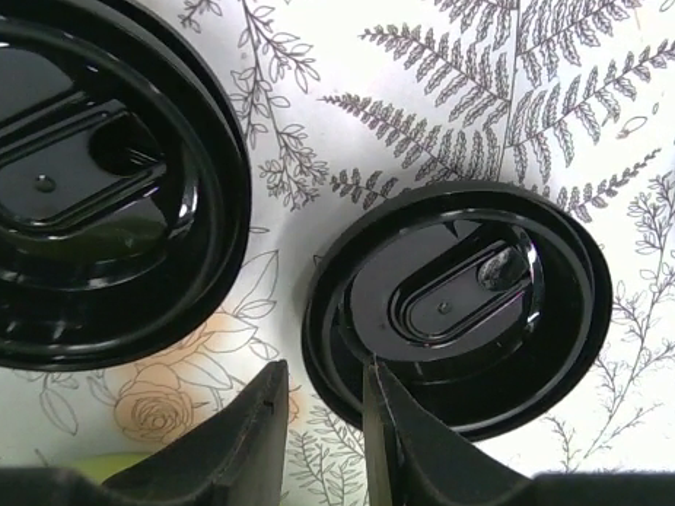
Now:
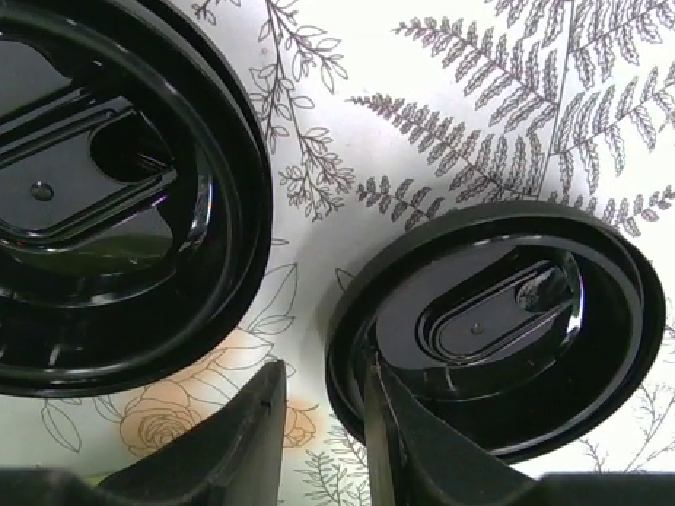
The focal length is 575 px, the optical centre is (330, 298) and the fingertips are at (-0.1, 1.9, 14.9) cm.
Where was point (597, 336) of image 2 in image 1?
[555, 315]
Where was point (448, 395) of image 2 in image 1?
[423, 378]
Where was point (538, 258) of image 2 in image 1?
[497, 239]
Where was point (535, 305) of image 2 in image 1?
[498, 286]
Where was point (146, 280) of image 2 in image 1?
[138, 265]
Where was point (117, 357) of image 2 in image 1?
[112, 335]
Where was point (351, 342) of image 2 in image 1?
[323, 318]
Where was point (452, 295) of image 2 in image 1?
[419, 275]
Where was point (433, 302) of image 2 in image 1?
[402, 283]
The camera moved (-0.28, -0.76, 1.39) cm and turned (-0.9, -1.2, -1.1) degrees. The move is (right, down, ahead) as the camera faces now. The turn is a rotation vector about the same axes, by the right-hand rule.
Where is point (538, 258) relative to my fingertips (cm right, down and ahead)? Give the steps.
In image 1: (497, 239)
Lens distortion: small
Without the rotation = (497, 239) rotated by (0.9, 1.2, 1.1) degrees = (512, 233)
Parallax in x = 512 − 538 = -26 px
Pixels from centre = 512 − 330 = 182 px
Depth = (focal length × move right − pixels from centre × move ahead) / parallax = (575 × (-0.28) − 182 × 1.39) / (-26) = (-161 − 252.98) / (-26) = -413.98 / (-26) = 15.9 cm
Right of the camera = (x − centre x) × depth / focal length = (538 − 330) × 15.9 / 575 = 5.8 cm
Down from the camera = (y − centre y) × depth / focal length = (258 − 298) × 15.9 / 575 = -1.1 cm
Offset = (right, down, depth) − fingertips = (5.8, -1.1, 15.9) − (-0.1, 1.9, 14.9) = (5.9, -3.0, 1.0) cm
Between the fingers? no
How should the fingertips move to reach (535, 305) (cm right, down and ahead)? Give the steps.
In image 1: (498, 286)
Lens distortion: small
Without the rotation = (498, 286) rotated by (0.9, 1.2, 1.1) degrees = (512, 280)
Parallax in y = 280 − 305 = -25 px
Pixels from centre = 280 − 298 = -18 px
Depth = (focal length × move down − pixels from centre × move ahead) / parallax = (575 × (-0.76) − (-18) × 1.39) / (-25) = (-437 − (-25.02)) / (-25) = -411.98 / (-25) = 16.5 cm
Right of the camera = (x − centre x) × depth / focal length = (535 − 330) × 16.5 / 575 = 5.9 cm
Down from the camera = (y − centre y) × depth / focal length = (305 − 298) × 16.5 / 575 = 0.2 cm
Offset = (right, down, depth) − fingertips = (5.9, 0.2, 16.5) − (-0.1, 1.9, 14.9) = (6.0, -1.7, 1.6) cm
Between the fingers? no
